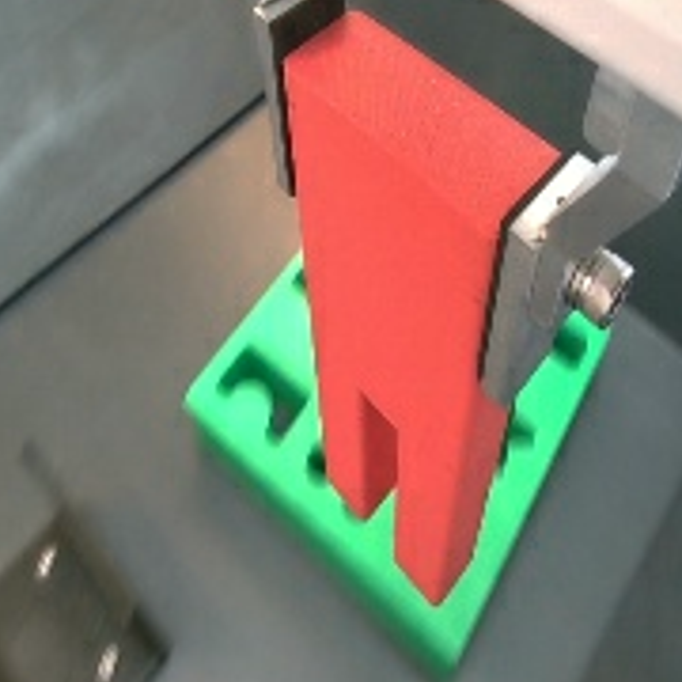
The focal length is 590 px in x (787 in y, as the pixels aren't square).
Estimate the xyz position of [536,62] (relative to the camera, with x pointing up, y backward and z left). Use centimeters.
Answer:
(17.4, -48.8, -16.3)

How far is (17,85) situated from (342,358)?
48.5 centimetres

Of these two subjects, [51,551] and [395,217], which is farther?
[51,551]

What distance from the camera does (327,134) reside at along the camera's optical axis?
13.6 centimetres

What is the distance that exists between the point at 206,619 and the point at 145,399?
149 mm

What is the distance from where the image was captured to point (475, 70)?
0.539m

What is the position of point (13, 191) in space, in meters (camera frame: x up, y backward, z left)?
(0.098, -0.534, 0.286)

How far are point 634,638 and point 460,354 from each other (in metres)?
0.315

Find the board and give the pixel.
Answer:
(267,388)

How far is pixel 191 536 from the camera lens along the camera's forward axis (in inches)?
17.08

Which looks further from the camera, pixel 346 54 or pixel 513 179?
pixel 346 54

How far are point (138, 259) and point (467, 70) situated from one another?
330mm

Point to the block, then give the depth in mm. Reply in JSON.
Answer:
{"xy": [407, 297], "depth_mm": 143}

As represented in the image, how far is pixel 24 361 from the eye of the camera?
508 millimetres

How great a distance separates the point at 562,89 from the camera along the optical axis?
1.577 ft

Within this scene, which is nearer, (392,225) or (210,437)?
(392,225)

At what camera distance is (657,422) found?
1.507 ft

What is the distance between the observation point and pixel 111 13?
22.74 inches

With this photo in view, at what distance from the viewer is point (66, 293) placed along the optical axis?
539 mm
